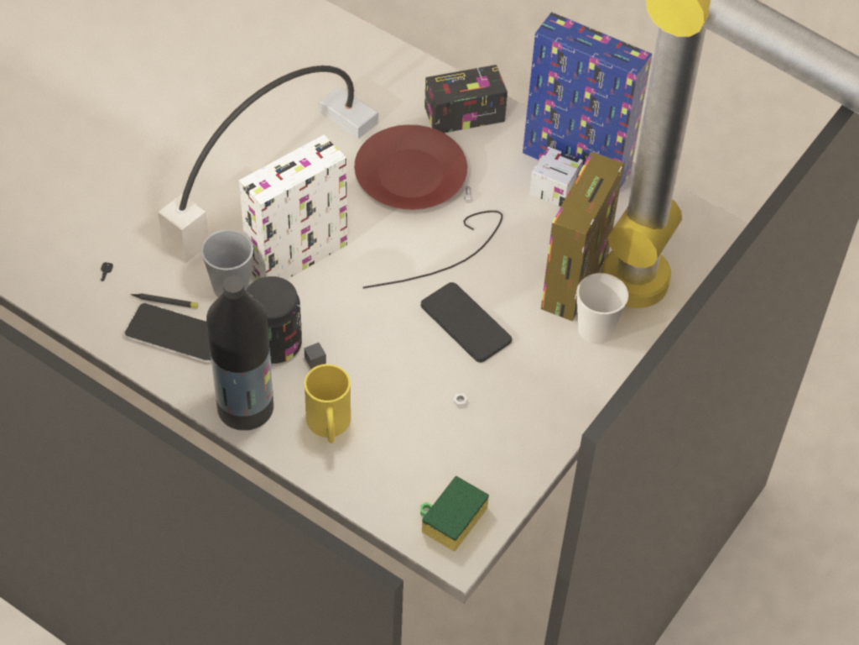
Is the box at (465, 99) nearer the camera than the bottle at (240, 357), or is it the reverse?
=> In the comparison between the box at (465, 99) and the bottle at (240, 357), the closer to the camera is the bottle.
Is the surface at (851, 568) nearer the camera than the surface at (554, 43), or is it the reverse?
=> In the comparison between the surface at (851, 568) and the surface at (554, 43), the closer to the camera is the surface at (554, 43).
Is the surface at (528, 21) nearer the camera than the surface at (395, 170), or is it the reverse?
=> In the comparison between the surface at (528, 21) and the surface at (395, 170), the closer to the camera is the surface at (395, 170).
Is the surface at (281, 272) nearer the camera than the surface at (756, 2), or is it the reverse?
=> In the comparison between the surface at (281, 272) and the surface at (756, 2), the closer to the camera is the surface at (756, 2).
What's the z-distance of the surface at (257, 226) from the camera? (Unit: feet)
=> The camera is separated from the surface at (257, 226) by 9.1 feet.
